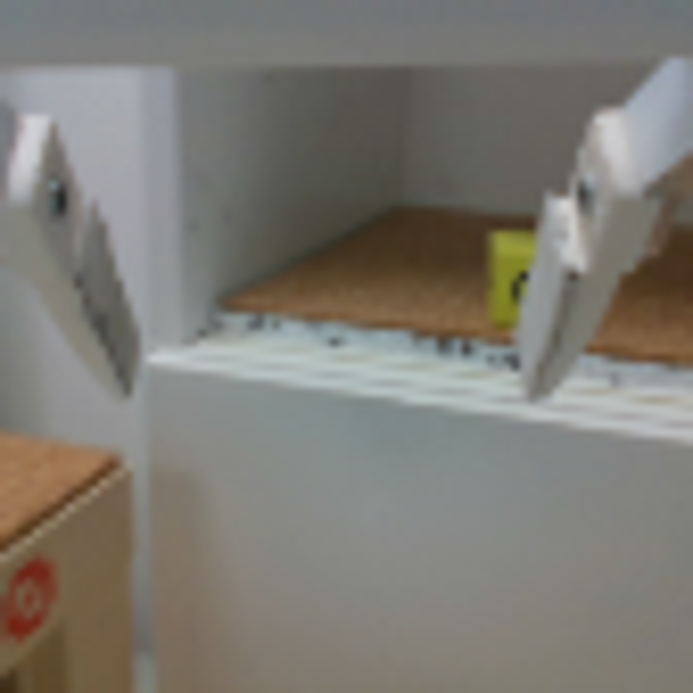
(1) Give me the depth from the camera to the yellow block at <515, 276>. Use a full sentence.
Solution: In this image, the depth of the yellow block at <515, 276> is roughly 35.9 centimetres.
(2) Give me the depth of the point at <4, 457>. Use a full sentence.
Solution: In this image, the depth of the point at <4, 457> is roughly 31.7 centimetres.
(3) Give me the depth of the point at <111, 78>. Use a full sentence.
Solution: In this image, the depth of the point at <111, 78> is roughly 64.7 centimetres.
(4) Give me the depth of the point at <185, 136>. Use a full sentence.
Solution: In this image, the depth of the point at <185, 136> is roughly 36.4 centimetres.
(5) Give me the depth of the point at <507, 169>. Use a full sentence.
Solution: In this image, the depth of the point at <507, 169> is roughly 63.9 centimetres.
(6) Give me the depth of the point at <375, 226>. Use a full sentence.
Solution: In this image, the depth of the point at <375, 226> is roughly 57.8 centimetres.
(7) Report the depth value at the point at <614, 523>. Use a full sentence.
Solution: The depth of the point at <614, 523> is 31.7 centimetres.
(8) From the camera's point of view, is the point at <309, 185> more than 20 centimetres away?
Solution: yes
